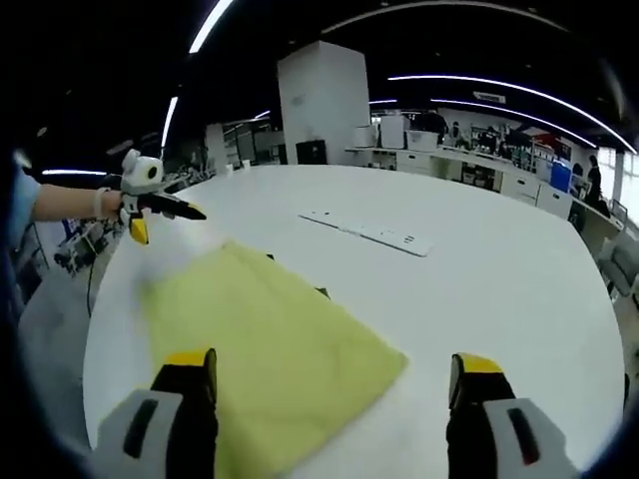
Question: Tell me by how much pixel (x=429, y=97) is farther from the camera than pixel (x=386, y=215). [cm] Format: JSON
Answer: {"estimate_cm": 345.8}

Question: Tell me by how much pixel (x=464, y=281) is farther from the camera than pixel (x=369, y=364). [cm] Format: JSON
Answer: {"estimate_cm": 8.0}

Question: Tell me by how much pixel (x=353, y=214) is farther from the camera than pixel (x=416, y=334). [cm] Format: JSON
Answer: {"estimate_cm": 27.3}

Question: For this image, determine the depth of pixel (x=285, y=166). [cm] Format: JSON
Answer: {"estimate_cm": 134.0}

